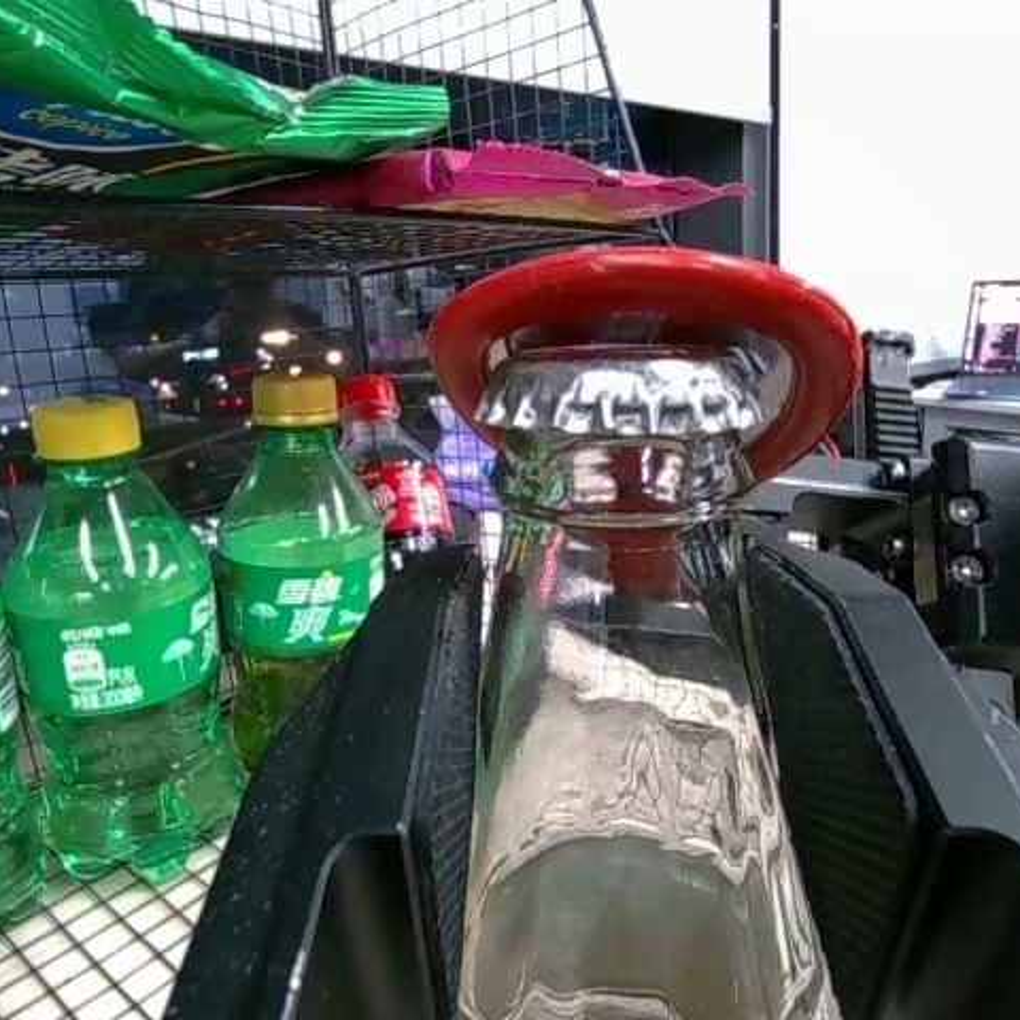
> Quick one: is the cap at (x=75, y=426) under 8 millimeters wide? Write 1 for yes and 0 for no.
0
